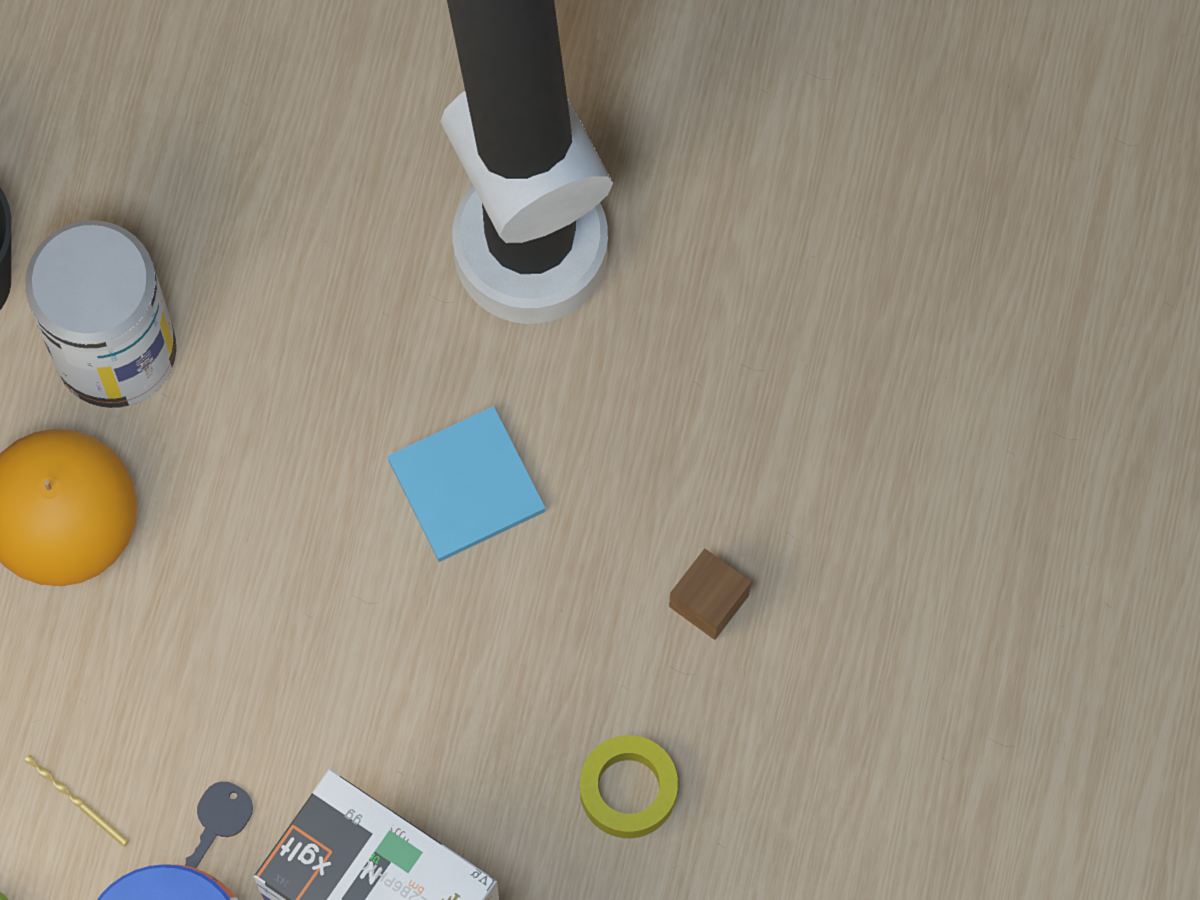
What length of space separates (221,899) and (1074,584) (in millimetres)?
485

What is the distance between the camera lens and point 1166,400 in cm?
222.5

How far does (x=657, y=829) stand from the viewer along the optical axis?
2160 mm

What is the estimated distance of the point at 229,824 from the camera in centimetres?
215.6

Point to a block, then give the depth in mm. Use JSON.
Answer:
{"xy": [709, 594], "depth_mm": 2163}

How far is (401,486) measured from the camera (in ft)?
7.242

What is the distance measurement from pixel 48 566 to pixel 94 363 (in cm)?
10.7

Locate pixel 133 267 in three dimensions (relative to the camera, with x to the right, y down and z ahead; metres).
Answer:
(-0.237, -0.093, 2.116)

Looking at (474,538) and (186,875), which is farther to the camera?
(474,538)

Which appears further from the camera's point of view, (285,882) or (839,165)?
(839,165)

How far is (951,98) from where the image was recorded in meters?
2.272

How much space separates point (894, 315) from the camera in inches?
88.09

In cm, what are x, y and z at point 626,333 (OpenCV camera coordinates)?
(1.4, -6.2, 223.4)

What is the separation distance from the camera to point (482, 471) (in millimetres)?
2204

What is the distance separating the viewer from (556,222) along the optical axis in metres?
2.106

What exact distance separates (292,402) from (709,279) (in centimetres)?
23.4

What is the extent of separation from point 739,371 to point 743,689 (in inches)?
6.86
